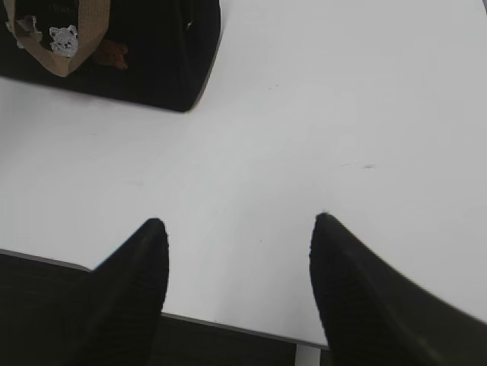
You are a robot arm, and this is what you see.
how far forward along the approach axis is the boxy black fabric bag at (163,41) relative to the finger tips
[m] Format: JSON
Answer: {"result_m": 0.270}
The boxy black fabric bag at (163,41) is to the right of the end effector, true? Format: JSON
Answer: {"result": false}
